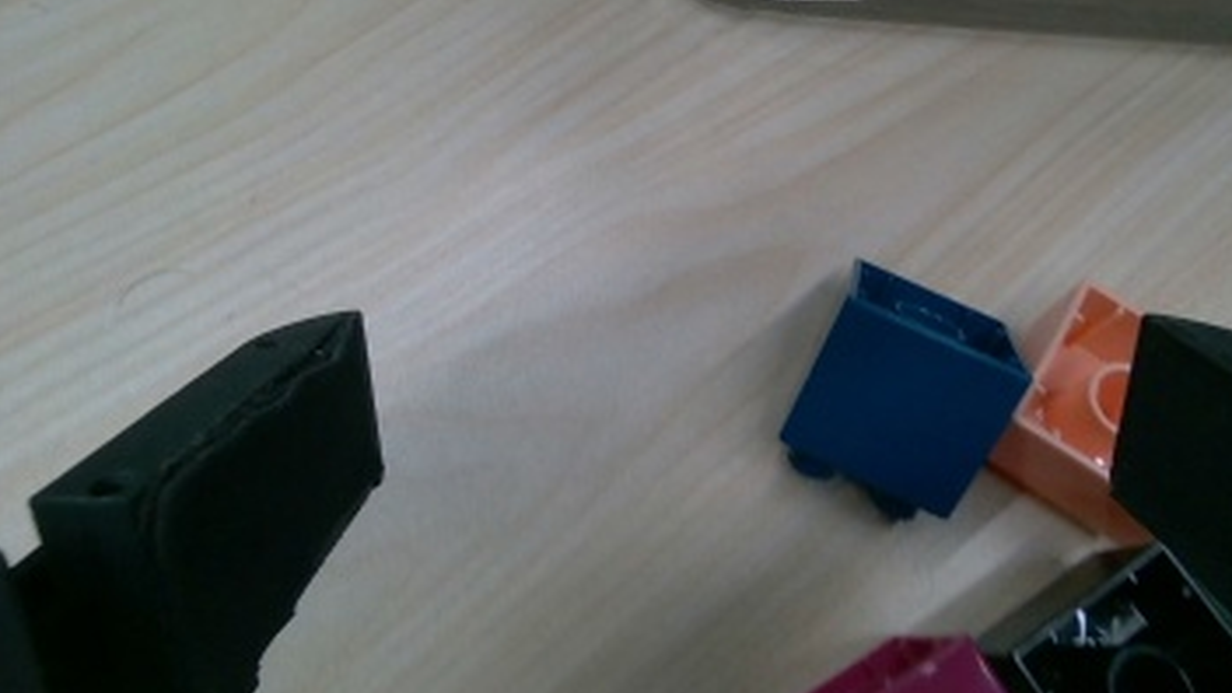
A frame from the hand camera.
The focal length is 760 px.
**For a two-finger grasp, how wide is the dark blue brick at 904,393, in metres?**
0.032

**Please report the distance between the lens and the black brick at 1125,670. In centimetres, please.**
11.1

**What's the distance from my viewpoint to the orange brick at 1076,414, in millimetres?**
127

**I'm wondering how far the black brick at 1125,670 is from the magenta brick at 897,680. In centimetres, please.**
3.7

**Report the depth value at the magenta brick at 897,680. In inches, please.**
4.1

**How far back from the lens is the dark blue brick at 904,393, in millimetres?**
126

